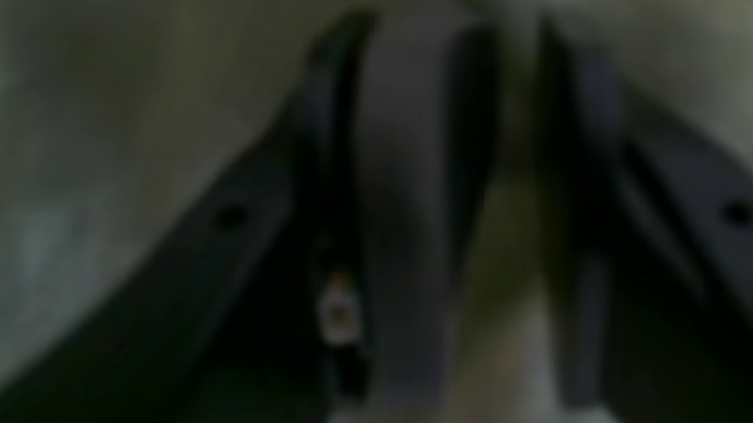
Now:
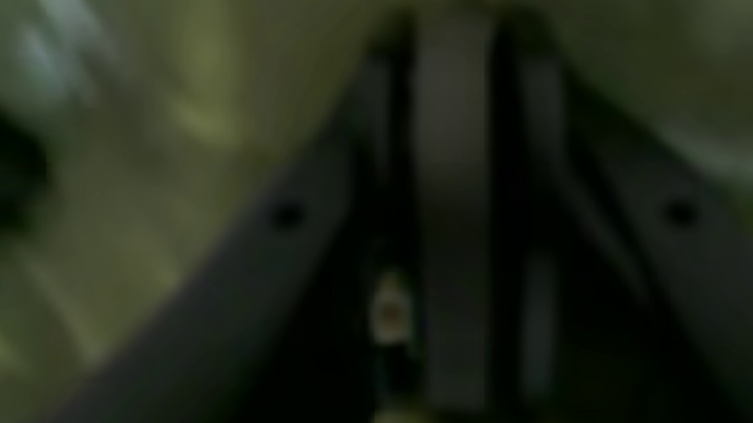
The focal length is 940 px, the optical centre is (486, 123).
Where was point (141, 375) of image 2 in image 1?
on the gripper
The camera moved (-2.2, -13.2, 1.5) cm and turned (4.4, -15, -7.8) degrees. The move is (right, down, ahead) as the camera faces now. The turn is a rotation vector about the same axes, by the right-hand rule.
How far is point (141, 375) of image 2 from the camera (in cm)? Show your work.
In image 1: it moves with the camera, so can't triangulate
Depth ≈ 6.5 cm
